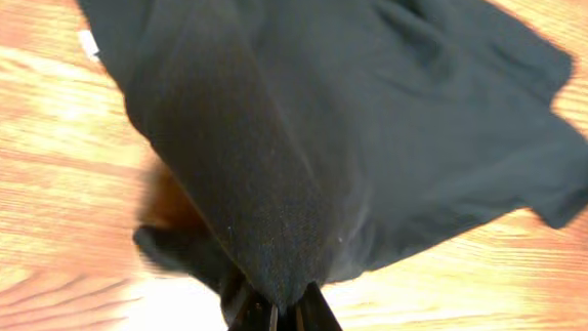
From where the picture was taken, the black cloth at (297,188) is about 11.4 in away.
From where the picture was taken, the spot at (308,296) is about 2.9 in away.
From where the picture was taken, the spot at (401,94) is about 12.3 in away.
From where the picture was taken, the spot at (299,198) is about 11.4 in away.
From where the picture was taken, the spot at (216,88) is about 10.6 in away.
